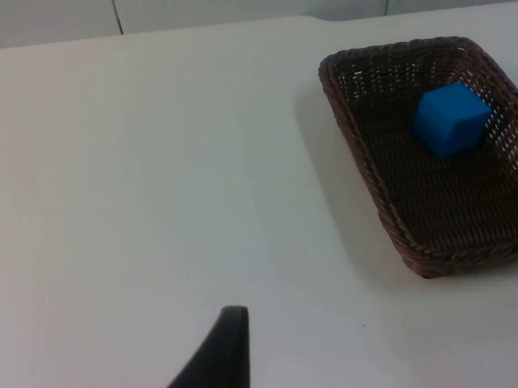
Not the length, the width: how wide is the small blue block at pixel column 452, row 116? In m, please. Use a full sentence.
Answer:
Side to side, the width of the small blue block at pixel column 452, row 116 is about 0.078 meters.
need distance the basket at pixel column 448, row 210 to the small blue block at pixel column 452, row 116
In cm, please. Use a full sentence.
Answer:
Going straight from the basket at pixel column 448, row 210 to the small blue block at pixel column 452, row 116 covers 9.4 centimeters.
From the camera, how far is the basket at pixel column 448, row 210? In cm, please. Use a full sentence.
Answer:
Measured from the camera, the basket at pixel column 448, row 210 is 49.1 centimeters away.
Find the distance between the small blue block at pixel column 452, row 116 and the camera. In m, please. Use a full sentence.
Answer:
The range from the camera to the small blue block at pixel column 452, row 116 is 0.498 meters.
